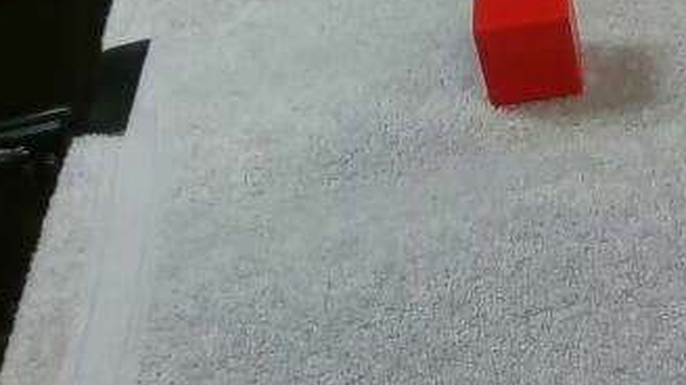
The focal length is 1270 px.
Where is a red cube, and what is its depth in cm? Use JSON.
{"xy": [523, 26], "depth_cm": 49.8}
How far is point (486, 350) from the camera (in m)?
0.43
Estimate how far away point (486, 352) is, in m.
0.43
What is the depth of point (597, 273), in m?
0.45
